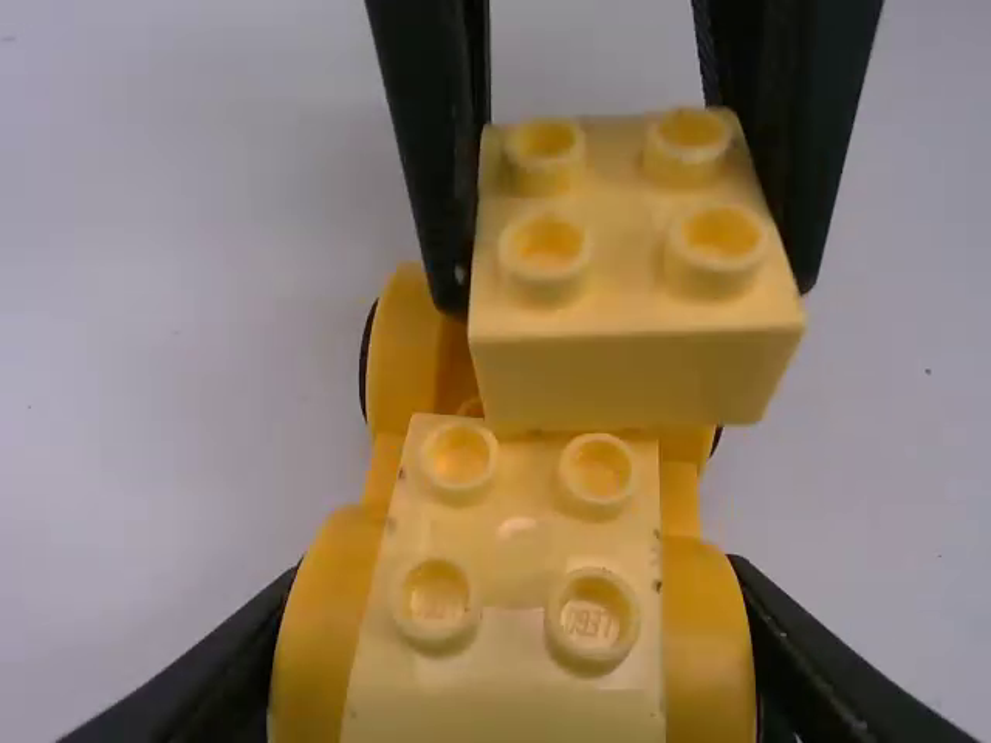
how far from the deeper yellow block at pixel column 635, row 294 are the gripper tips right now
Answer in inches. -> 2.2 in
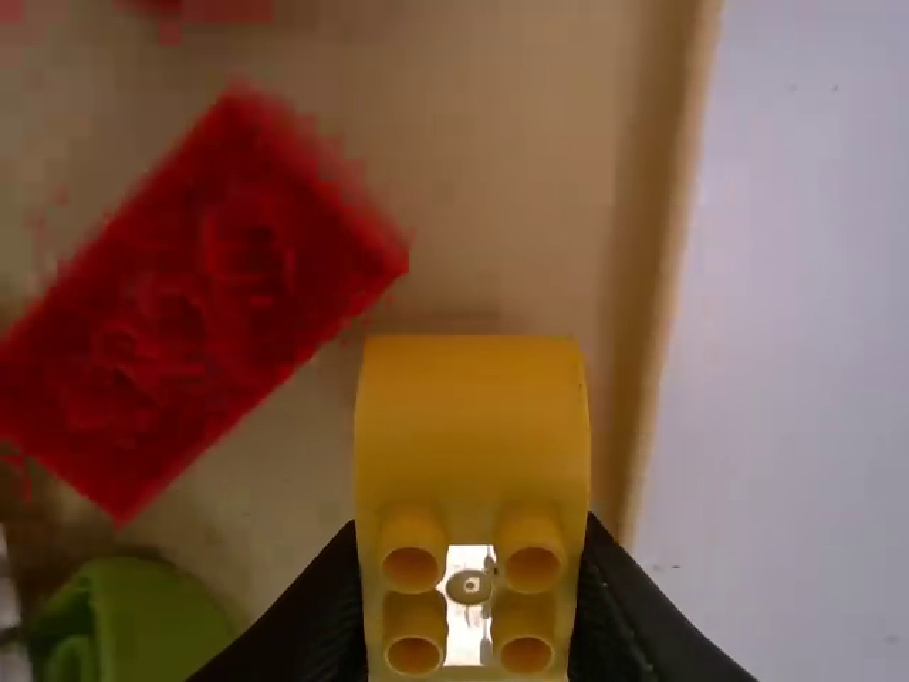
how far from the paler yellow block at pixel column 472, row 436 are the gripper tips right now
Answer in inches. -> 1.2 in
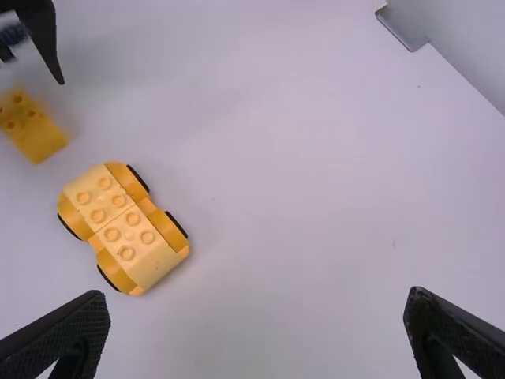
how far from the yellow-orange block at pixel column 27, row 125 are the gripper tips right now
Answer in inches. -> 9.4 in
